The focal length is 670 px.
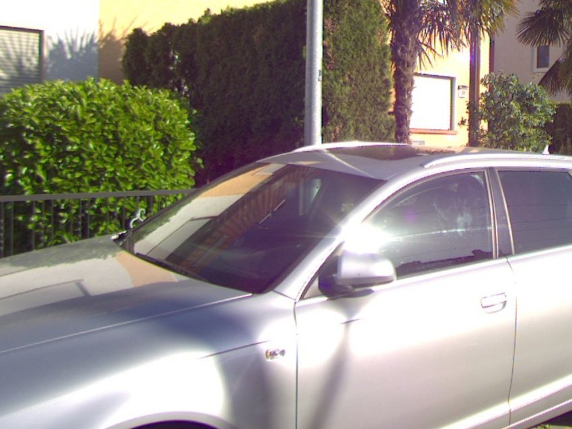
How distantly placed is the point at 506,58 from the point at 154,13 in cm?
2075

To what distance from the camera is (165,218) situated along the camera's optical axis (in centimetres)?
340

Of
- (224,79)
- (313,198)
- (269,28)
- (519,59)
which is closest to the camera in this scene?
(313,198)

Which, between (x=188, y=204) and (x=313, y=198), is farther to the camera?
(x=188, y=204)

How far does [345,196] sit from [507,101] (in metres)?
7.95

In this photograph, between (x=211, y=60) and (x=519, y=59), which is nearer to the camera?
(x=211, y=60)

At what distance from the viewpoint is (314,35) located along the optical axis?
6151mm

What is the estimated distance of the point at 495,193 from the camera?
3.01 m

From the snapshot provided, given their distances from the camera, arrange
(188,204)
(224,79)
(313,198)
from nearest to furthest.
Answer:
(313,198), (188,204), (224,79)

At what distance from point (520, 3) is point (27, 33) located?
24.7 feet

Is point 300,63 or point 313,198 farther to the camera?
point 300,63

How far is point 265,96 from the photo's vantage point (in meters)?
7.04

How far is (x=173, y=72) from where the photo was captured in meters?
9.65

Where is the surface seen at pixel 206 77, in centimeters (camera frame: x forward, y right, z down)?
(845, -97, -163)

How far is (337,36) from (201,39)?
2.62 metres

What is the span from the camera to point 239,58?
7.70m

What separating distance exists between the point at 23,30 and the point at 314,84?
652cm

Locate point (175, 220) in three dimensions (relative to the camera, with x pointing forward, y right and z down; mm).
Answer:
(3208, -491, 22)

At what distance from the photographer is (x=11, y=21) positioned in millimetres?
10756

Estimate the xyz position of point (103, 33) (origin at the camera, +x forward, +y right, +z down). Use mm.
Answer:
(11421, -2963, -2879)

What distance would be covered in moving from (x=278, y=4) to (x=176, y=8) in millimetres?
5498

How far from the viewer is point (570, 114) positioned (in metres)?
19.7

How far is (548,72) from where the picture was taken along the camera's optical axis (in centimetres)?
1234
